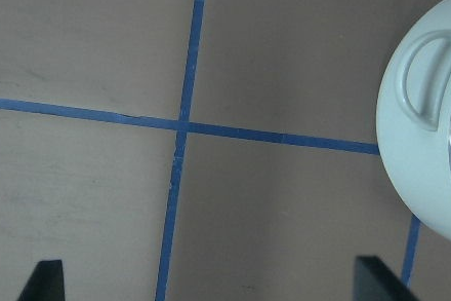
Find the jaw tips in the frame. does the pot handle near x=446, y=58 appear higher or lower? Higher.
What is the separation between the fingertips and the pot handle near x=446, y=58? 28.2 cm.
